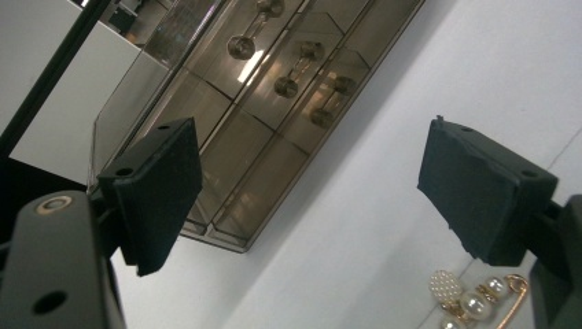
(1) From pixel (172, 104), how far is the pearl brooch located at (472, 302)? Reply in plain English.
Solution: Between pixel (172, 104) and the pearl brooch located at (472, 302), the distance is 15.0 cm.
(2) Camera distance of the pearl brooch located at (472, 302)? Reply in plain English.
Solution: Seen from the camera, the pearl brooch located at (472, 302) lies at a depth of 10.8 cm.
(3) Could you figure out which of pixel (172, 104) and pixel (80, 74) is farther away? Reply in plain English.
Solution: Ranking pixel (172, 104) and pixel (80, 74) by depth, the farther comes out as pixel (80, 74).
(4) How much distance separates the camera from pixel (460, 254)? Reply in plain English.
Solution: Pixel (460, 254) lies at roughly 12.2 cm from the camera.
